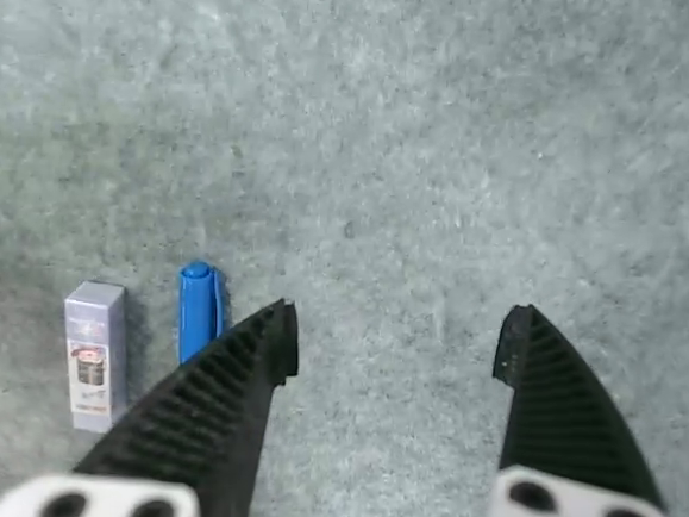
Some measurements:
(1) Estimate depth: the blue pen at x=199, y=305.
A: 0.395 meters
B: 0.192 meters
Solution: B
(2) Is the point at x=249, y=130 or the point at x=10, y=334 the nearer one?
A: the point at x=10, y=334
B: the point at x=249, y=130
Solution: B
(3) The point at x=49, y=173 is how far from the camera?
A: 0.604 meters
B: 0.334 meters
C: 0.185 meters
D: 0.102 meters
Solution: C
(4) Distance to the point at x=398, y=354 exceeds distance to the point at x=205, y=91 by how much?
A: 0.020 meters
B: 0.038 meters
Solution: B
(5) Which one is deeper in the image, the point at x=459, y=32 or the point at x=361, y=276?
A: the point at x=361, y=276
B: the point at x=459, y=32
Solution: A
